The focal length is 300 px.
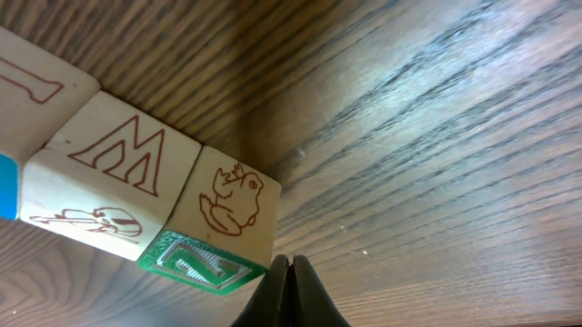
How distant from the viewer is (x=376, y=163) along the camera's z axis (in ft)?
0.299

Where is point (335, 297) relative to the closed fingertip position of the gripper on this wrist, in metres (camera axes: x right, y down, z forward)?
(0.026, 0.041, 0.069)

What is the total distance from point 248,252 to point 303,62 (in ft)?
0.172

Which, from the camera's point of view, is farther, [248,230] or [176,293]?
[176,293]

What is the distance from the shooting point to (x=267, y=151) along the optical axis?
0.092 meters

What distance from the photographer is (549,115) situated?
74 mm

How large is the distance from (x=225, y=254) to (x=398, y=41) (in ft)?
0.224

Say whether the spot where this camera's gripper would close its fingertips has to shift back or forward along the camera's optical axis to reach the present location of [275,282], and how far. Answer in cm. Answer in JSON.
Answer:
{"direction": "back", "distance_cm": 2.2}

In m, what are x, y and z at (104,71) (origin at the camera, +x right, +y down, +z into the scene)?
(-0.049, -0.024, 0.078)

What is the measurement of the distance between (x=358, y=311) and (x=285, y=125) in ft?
0.460

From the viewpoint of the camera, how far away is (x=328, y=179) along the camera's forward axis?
0.098 m

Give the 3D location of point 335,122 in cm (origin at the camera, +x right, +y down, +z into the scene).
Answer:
(1.3, -1.1, 8.2)

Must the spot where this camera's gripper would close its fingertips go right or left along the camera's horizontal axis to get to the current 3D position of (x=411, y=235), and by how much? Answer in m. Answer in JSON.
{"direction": "right", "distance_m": 0.049}

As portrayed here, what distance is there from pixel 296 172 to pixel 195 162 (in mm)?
32

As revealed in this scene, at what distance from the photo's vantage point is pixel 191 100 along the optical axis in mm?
82

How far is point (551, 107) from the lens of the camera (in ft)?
0.237

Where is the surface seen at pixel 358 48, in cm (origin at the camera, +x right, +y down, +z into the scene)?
(1.6, -2.6, 6.7)

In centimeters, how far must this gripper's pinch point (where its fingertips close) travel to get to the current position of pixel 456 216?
6.3

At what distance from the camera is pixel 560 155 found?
0.082 meters

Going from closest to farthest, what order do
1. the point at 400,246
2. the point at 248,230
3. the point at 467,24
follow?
the point at 467,24, the point at 248,230, the point at 400,246

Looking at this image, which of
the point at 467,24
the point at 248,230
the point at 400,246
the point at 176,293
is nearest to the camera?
the point at 467,24

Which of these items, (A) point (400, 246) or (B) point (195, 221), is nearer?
(B) point (195, 221)

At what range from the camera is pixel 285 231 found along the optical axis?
0.123 m

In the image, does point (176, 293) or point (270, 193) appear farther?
point (176, 293)

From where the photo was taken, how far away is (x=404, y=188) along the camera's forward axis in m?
0.098

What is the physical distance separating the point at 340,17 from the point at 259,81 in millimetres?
25

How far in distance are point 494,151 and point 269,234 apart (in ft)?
0.227
